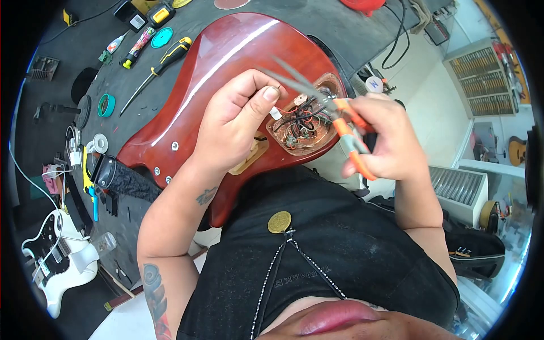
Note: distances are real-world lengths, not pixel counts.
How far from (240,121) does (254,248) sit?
0.180 meters

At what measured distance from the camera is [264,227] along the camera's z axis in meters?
0.290

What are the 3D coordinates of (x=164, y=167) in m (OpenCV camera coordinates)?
(-0.196, -0.003, 0.266)

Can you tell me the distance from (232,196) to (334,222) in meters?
0.166

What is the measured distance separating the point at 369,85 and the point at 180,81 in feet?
3.613

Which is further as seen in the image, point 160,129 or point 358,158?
point 160,129

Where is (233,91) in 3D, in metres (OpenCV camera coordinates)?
(-0.042, -0.078, 0.159)

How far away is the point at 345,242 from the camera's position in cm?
20.7

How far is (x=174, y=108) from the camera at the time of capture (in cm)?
25.0

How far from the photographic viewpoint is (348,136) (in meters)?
0.174

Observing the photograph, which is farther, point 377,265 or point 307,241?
point 307,241

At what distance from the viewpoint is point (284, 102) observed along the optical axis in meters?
0.251

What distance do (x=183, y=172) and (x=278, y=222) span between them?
0.171 meters

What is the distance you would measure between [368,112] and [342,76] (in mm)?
147

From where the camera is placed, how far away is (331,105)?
0.587 ft

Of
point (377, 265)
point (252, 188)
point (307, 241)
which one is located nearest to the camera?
point (377, 265)

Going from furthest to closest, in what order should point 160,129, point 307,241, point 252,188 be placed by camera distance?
point 252,188 > point 160,129 > point 307,241

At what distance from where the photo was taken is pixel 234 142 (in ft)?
0.555

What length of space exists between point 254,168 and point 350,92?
0.768 ft

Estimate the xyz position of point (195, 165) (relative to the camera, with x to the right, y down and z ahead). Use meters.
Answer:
(-0.095, -0.004, 0.192)

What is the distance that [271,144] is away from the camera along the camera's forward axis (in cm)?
26.3

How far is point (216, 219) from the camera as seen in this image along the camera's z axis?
290 mm

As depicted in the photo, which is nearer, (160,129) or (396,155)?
(396,155)
